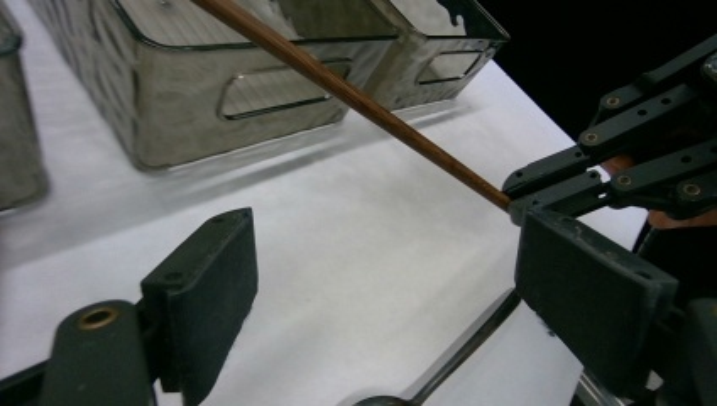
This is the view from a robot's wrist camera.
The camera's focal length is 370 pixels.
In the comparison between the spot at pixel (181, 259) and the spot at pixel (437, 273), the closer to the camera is the spot at pixel (181, 259).
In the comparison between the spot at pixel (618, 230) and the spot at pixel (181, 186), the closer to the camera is the spot at pixel (181, 186).
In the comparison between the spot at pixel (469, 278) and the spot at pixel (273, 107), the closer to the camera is the spot at pixel (273, 107).
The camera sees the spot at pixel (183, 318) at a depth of 6.3 centimeters.
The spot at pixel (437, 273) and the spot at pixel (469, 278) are 2.7 centimeters apart.
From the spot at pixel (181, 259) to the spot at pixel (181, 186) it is 13.1 centimeters.
